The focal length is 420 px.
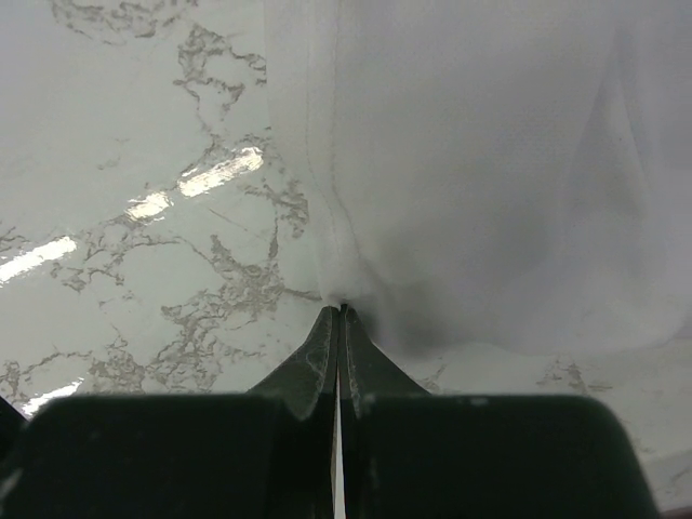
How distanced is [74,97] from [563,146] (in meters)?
0.14

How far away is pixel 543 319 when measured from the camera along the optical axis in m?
0.15

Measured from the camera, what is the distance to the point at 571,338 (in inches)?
6.26

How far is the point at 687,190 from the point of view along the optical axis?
13.1 cm

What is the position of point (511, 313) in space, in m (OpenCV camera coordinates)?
(0.061, 0.019, 0.154)

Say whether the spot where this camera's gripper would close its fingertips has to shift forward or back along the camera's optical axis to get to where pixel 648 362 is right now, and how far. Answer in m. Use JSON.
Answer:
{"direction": "forward", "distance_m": 0.019}

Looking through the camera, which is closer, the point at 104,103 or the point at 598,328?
the point at 104,103

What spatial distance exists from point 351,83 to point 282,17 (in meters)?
0.02

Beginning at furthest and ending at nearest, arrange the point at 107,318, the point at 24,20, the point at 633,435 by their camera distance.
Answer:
1. the point at 633,435
2. the point at 107,318
3. the point at 24,20

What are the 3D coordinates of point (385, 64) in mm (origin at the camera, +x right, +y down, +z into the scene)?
(11, -53, 114)

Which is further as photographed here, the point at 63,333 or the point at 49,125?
the point at 63,333

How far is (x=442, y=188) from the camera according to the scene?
130 millimetres

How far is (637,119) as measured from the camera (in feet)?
0.40

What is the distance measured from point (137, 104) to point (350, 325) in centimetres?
8.7

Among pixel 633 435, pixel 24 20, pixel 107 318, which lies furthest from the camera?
pixel 633 435

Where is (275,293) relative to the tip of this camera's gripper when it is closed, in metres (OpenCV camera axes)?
(-0.022, -0.009, -0.002)

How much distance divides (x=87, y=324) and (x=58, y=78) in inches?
3.27

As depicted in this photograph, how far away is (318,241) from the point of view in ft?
0.46

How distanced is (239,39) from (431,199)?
2.79 inches

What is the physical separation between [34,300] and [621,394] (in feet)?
0.76

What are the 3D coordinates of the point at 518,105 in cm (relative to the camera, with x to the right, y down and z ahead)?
(4.9, -4.4, 11.9)

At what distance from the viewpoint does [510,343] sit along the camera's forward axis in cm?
16.1

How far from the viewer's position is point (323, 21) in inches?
4.28

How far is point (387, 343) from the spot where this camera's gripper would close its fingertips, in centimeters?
2.3

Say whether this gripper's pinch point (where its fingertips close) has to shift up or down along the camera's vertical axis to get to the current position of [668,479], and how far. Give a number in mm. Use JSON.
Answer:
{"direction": "down", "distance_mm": 85}

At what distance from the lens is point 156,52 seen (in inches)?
4.41

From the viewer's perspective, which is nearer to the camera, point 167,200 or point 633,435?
point 167,200
